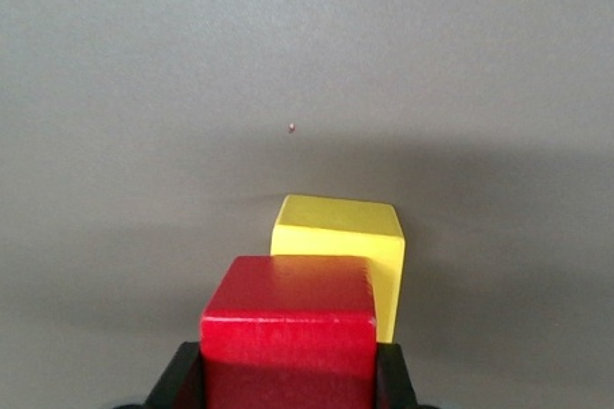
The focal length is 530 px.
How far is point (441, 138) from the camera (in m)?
0.232
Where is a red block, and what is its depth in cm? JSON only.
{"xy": [286, 321], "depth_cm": 14.4}
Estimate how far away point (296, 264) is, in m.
0.184
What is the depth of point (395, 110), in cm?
23.0
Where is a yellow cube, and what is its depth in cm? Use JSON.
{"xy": [313, 224], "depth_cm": 20.2}
